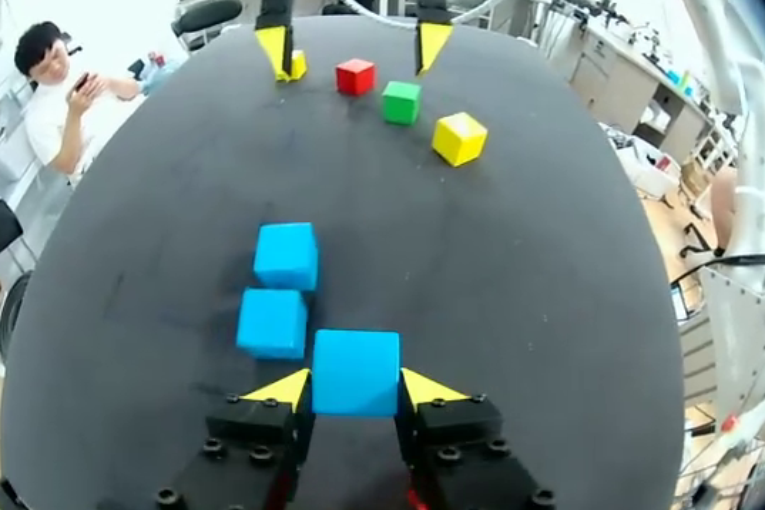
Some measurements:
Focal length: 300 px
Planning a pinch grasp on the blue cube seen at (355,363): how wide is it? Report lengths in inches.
about 1.2 in
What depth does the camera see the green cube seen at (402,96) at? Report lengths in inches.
about 9.3 in
